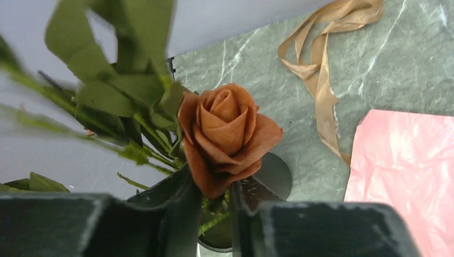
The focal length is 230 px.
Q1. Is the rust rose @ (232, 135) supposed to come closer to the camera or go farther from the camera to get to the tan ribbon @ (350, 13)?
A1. Farther.

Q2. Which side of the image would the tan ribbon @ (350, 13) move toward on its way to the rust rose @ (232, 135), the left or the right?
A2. Left.

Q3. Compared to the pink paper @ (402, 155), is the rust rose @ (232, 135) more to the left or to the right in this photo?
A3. Left.

